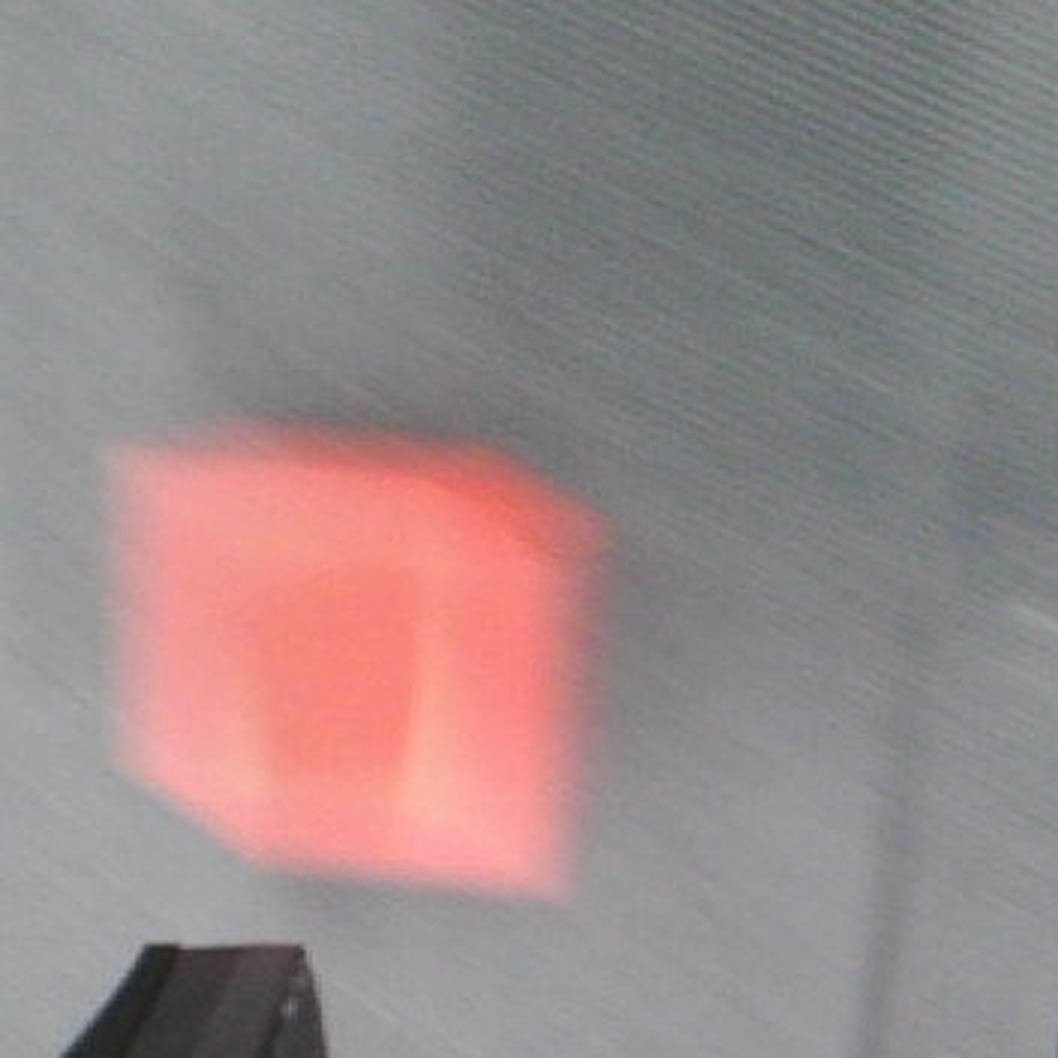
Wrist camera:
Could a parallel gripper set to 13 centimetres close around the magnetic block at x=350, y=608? yes
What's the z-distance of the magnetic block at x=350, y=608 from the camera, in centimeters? Maybe 14.1 centimetres.
